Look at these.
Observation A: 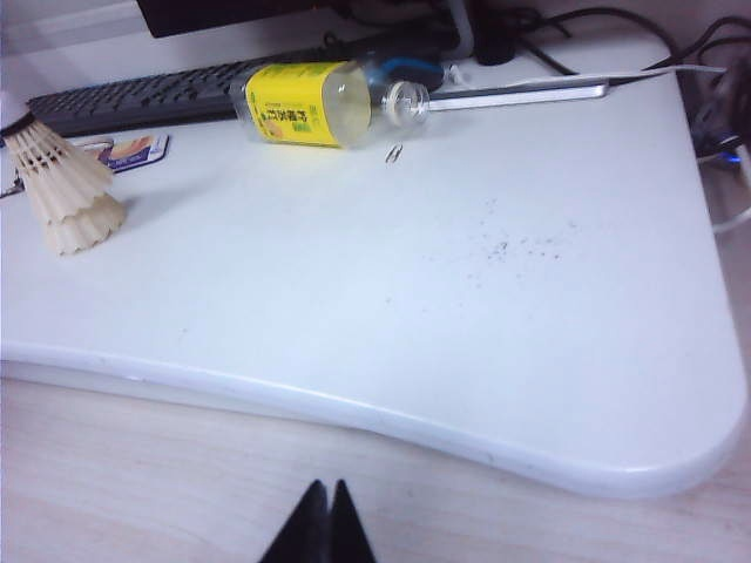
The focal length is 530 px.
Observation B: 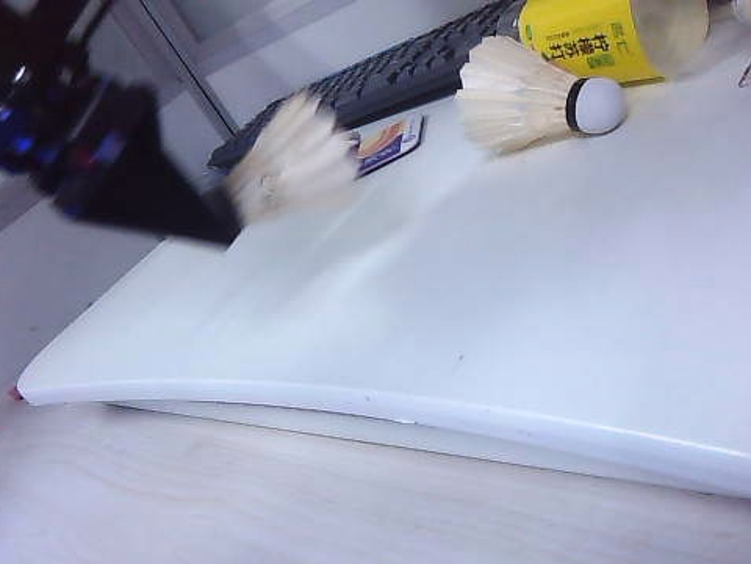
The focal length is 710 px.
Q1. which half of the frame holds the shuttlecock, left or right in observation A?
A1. Left.

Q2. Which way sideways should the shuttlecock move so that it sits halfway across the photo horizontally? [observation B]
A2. Left.

